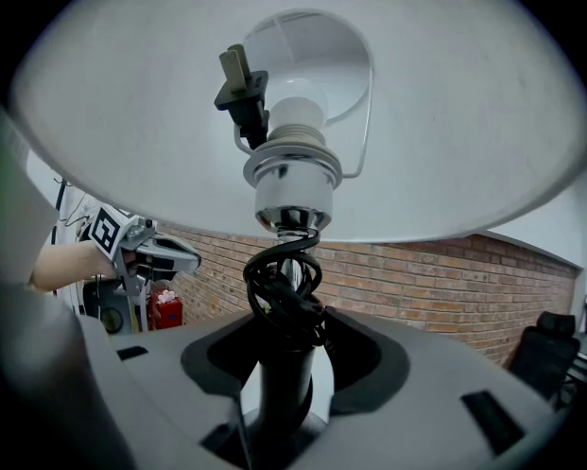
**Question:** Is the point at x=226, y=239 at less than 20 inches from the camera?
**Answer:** No.

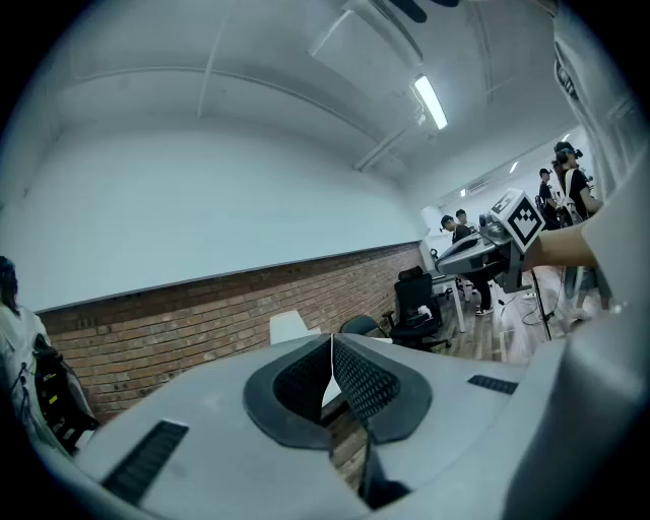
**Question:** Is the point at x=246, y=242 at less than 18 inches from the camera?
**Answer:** No.

